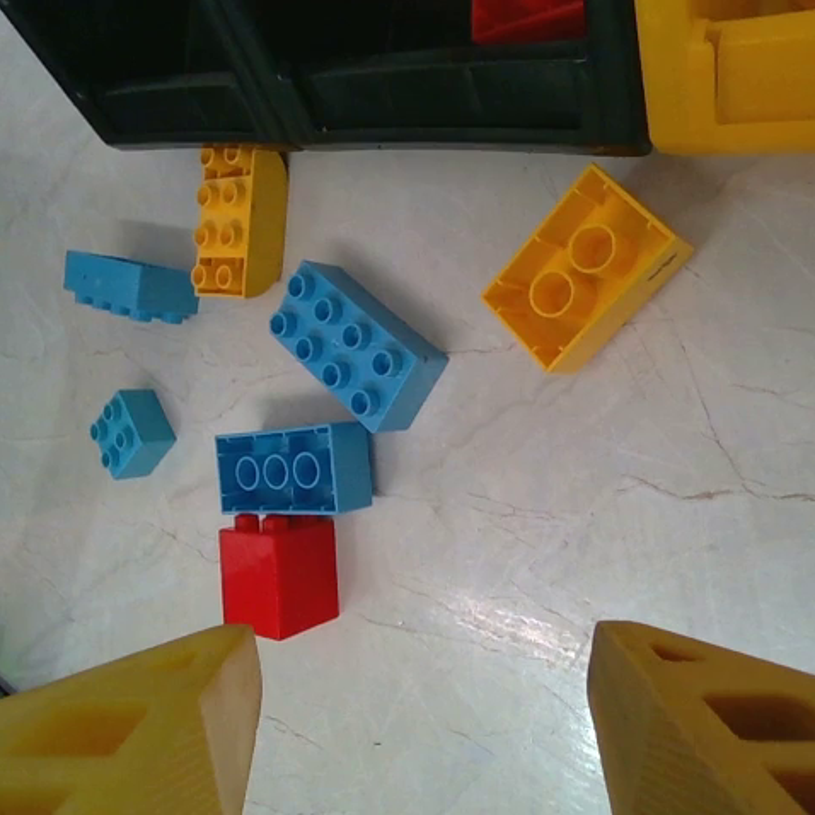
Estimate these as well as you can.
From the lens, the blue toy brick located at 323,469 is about 9.3 inches away.
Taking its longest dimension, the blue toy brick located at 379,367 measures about 2.6 inches.
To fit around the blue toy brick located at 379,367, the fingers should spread 1.3 inches.
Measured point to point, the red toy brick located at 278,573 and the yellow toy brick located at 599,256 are 6.0 inches apart.
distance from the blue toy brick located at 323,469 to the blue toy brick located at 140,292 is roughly 4.7 inches
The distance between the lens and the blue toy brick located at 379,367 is 8.7 inches.
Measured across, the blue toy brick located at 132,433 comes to 1.4 inches.
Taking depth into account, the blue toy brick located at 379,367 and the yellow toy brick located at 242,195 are 3.8 inches apart.
